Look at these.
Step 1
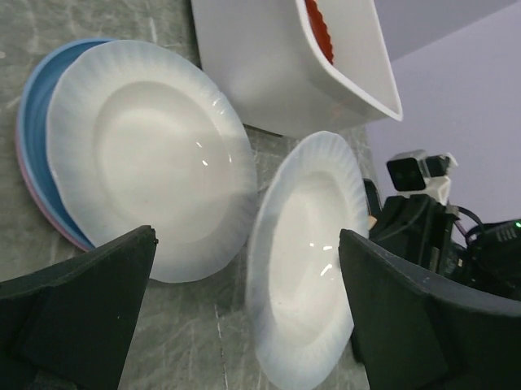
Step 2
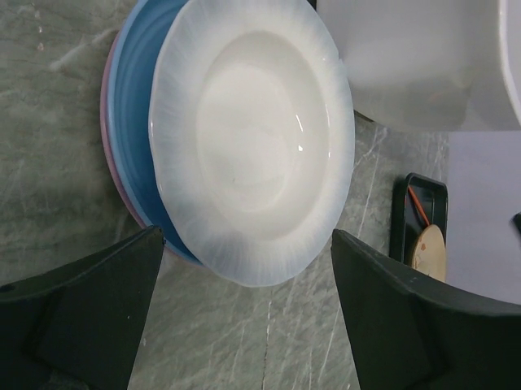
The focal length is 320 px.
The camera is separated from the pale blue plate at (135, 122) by 16cm.
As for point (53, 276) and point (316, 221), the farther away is point (316, 221).
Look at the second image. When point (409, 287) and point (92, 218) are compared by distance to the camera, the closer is point (409, 287).
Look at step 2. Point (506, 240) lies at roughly 69cm from the camera.
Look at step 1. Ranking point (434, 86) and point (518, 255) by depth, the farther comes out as point (434, 86).
